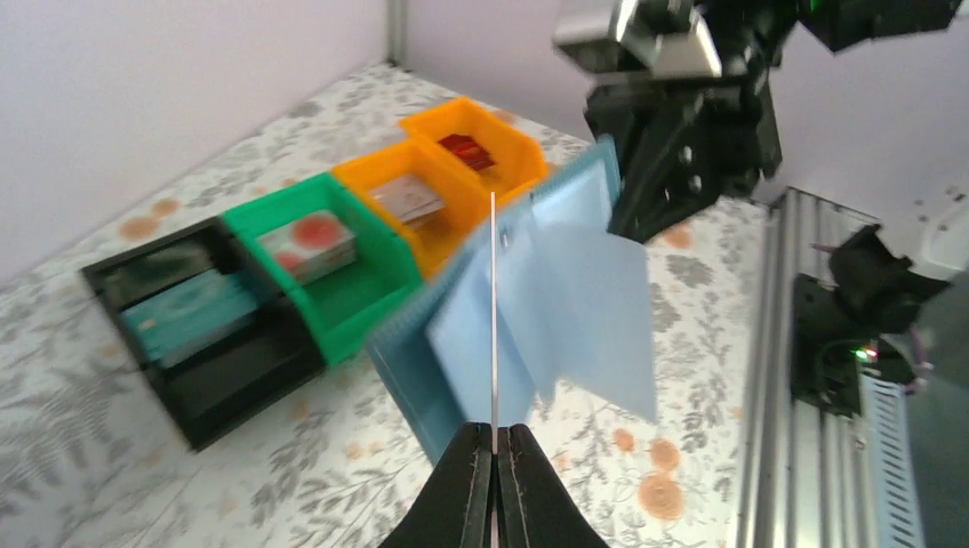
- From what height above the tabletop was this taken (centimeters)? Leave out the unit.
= 42.9
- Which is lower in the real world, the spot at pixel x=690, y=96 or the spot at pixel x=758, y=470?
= spot at pixel x=758, y=470
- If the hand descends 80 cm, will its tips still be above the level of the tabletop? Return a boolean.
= false
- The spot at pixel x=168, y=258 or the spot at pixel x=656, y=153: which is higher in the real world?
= spot at pixel x=656, y=153
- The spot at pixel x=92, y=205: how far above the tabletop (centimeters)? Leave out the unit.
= 2.7
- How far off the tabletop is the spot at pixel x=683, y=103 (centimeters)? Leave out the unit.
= 31.3
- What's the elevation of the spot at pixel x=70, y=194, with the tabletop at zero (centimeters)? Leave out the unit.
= 5.1
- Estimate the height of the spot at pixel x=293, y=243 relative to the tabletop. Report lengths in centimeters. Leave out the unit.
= 4.1
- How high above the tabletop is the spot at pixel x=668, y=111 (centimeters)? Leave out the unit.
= 30.8
